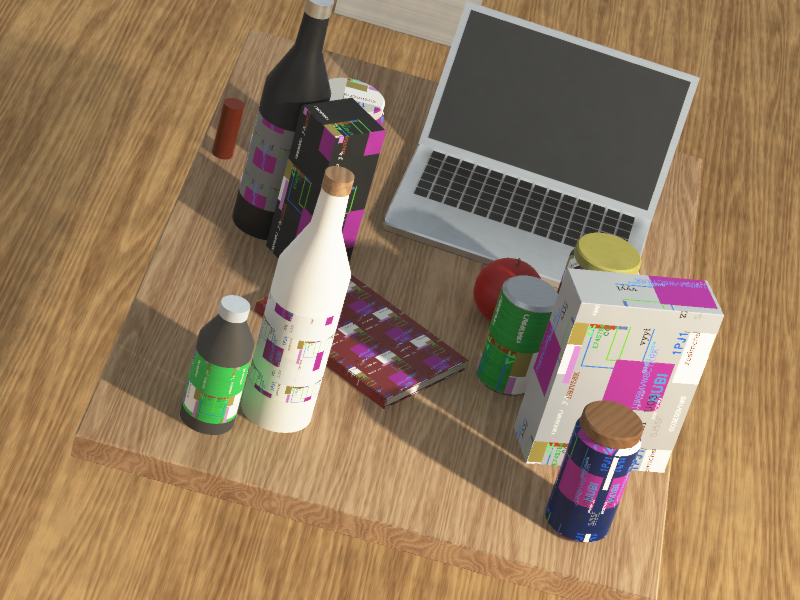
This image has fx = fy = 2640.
Question: At what distance from the camera does the bottle at [281, 120] appear, in m? A rough figure will do.
Answer: 3.0 m

